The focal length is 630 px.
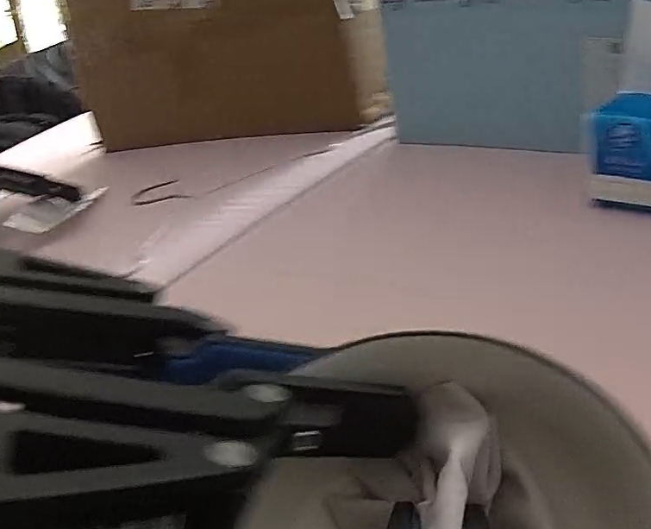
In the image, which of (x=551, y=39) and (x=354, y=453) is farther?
(x=551, y=39)

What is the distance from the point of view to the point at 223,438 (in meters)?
0.116

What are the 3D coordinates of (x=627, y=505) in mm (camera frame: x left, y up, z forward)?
(-63, -50, 117)

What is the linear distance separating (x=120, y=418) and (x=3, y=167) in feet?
1.979

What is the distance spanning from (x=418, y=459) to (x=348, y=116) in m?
0.548

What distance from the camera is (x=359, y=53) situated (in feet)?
2.039

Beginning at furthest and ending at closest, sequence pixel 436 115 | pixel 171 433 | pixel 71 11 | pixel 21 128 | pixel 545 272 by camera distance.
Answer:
pixel 21 128 > pixel 71 11 > pixel 436 115 > pixel 545 272 > pixel 171 433

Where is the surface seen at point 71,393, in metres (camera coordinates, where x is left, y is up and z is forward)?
(0.045, -0.021, 0.105)

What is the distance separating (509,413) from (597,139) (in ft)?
0.916

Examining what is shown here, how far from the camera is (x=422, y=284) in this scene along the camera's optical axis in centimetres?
33.9

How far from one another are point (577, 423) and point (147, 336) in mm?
104

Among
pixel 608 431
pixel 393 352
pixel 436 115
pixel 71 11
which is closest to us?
pixel 608 431

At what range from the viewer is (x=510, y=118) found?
0.504 meters

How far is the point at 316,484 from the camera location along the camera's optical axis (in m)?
0.153

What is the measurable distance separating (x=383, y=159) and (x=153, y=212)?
205 mm

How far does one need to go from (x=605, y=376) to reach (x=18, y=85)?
2.522m

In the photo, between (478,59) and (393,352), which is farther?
(478,59)

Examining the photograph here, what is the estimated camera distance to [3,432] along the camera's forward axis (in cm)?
8.7

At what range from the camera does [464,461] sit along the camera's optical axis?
4.97 inches

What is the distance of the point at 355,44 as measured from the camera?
2.024ft

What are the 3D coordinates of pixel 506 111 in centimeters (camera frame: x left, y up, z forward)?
(-14.4, 12.8, 50.2)

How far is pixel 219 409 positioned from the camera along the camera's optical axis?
11.7 centimetres

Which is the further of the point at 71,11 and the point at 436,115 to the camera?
the point at 71,11
